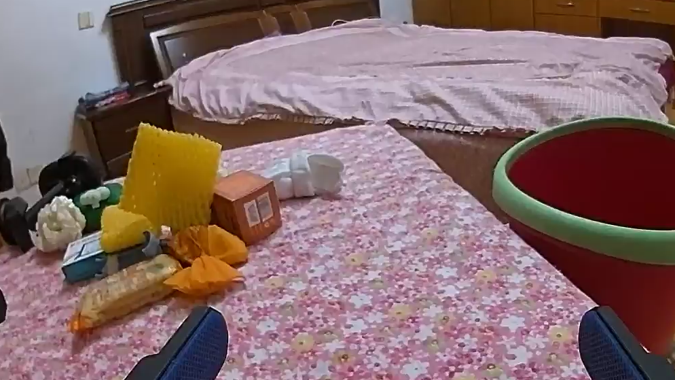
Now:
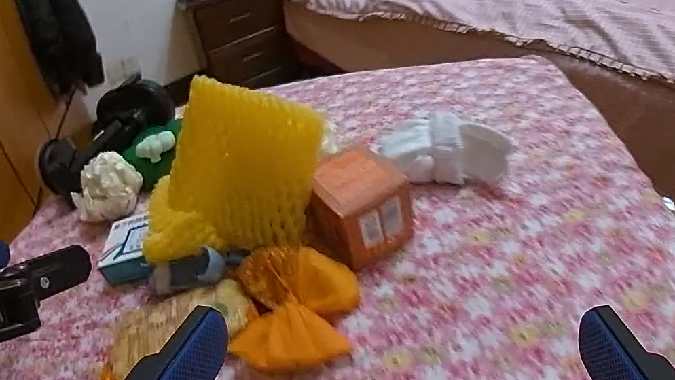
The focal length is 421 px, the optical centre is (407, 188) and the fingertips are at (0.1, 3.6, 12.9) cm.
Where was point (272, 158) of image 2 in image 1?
[188, 172]
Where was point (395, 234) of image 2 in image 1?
[268, 219]
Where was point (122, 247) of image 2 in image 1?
[80, 253]
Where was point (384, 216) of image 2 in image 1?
[260, 205]
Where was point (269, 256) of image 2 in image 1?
[189, 231]
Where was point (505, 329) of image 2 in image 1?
[342, 258]
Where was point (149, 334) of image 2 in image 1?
[108, 288]
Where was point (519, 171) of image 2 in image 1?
[353, 184]
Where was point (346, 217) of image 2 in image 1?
[235, 201]
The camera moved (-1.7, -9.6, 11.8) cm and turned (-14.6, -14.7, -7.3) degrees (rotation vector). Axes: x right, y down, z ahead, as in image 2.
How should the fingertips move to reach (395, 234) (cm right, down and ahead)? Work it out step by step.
In image 1: (268, 219)
Lens distortion: small
Corrected for the turn = (268, 219) rotated by (14.6, 14.7, 7.3) degrees = (384, 101)
Disparity in y = 101 - 234 = -133 px
Pixels from centre = 101 - 188 = -87 px
Depth = (focal length * move down - pixels from centre * move ahead) / disparity = (421 * (-9.6) - (-87) * 11.8) / (-133) = (-4041.6 - (-1026.6)) / (-133) = -3015 / (-133) = 22.7 cm
Right of the camera = (x - centre x) * depth / focal length = (395 - 407) * 22.7 / 421 = -0.6 cm
Down from the camera = (y - centre y) * depth / focal length = (234 - 188) * 22.7 / 421 = 2.5 cm
Offset = (right, down, depth) - fingertips = (-0.6, 2.5, 22.7) - (0.1, 3.6, 12.9) = (-0.7, -1.1, 9.8) cm
Would the fingertips close on that exact spot? no
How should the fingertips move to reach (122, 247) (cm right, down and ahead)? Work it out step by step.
In image 1: (80, 253)
Lens distortion: noticeable, but triangulation still works here
Corrected for the turn = (80, 253) rotated by (14.6, 14.7, 7.3) degrees = (228, 113)
Disparity in y = 113 - 247 = -134 px
Pixels from centre = 113 - 188 = -75 px
Depth = (focal length * move down - pixels from centre * move ahead) / disparity = (421 * (-9.6) - (-75) * 11.8) / (-134) = (-4041.6 - (-885)) / (-134) = -3156.6 / (-134) = 23.6 cm
Right of the camera: about -19.3 cm
Down from the camera: about 4.0 cm
Offset = (right, down, depth) - fingertips = (-19.3, 4.0, 23.6) - (0.1, 3.6, 12.9) = (-19.4, 0.4, 10.7) cm
Would the fingertips close on that exact spot? no
